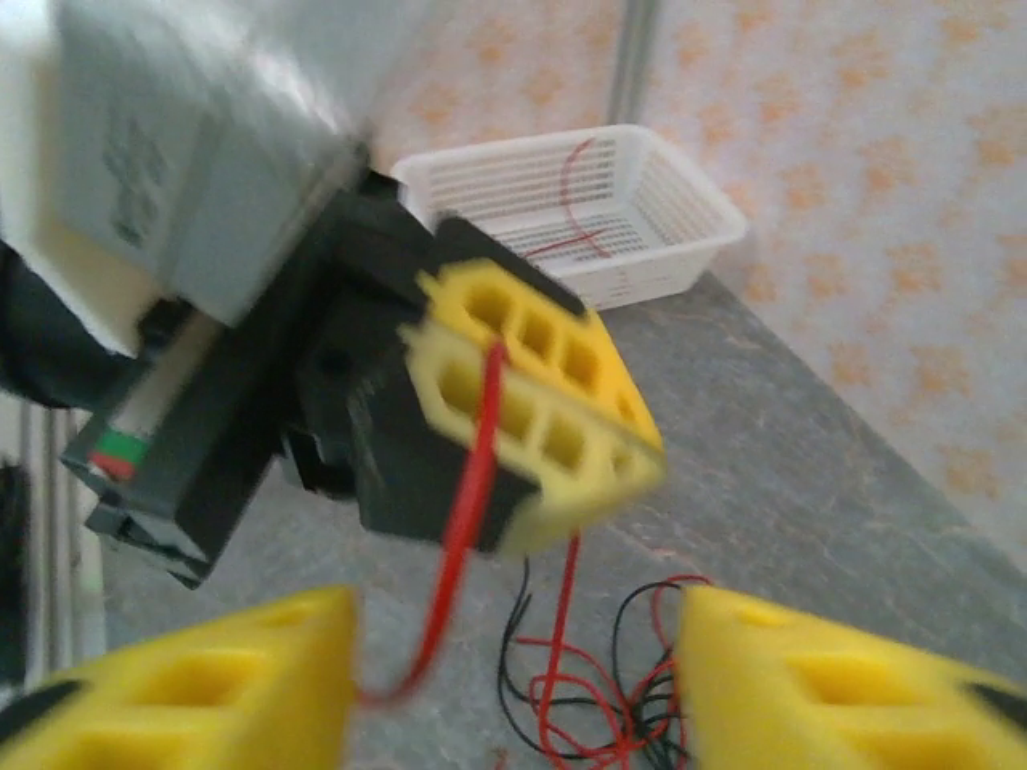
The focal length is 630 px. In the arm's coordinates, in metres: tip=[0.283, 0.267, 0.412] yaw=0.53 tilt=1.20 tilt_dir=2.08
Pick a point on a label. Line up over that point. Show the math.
Label: pixel (137, 137)
Spot straight below the gripper: below the picture
Gap right in the picture ≈ -0.045 m
Gap up in the picture ≈ 0.026 m
Picture right, in the arm's axes = (cos(yaw), sin(yaw)) = (cos(0.53), sin(0.53)) = (0.863, 0.506)
Picture up, in the arm's axes = (-sin(yaw), cos(yaw)) = (-0.506, 0.863)
Move = gap right · picture right + gap up · picture up = -0.045 · (0.863, 0.506) + 0.026 · (-0.506, 0.863) = (-0.052, 0.000) m
New position = tip + move = (0.283, 0.267) + (-0.052, 0.000) = (0.231, 0.267) m
Length of the move = √((-0.052)² + 0.000²) = 0.052 m
Lined up before the move (within 0.02 m)? 0.052 ≥ 0.02, so no
